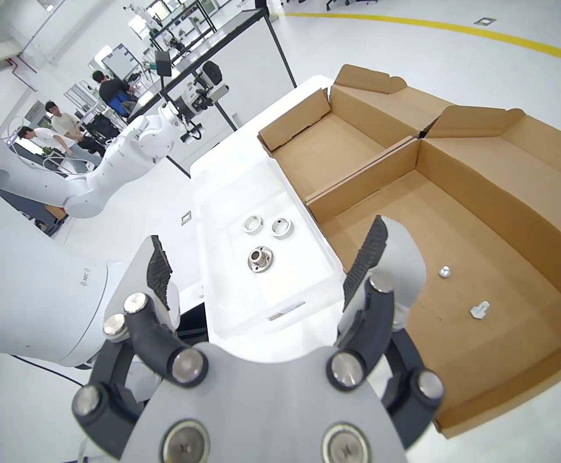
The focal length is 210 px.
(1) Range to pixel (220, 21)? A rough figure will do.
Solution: 411 centimetres.
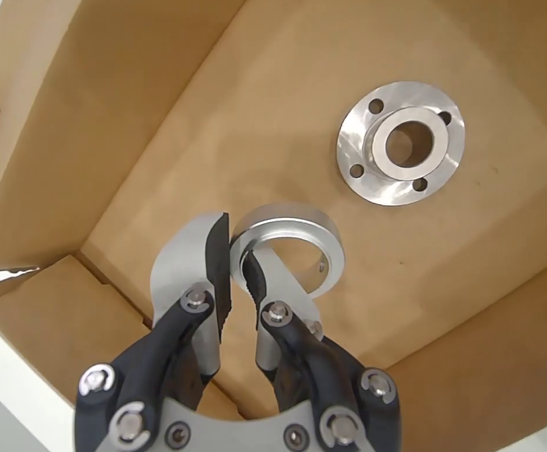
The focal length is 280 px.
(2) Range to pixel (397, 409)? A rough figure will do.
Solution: 7 centimetres.
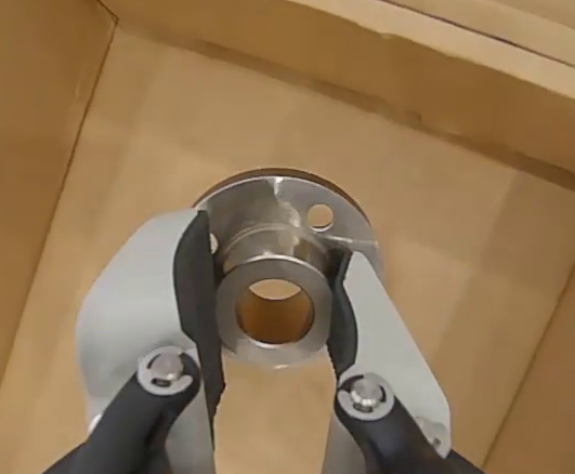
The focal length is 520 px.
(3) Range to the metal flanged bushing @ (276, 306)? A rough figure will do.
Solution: 13 centimetres.
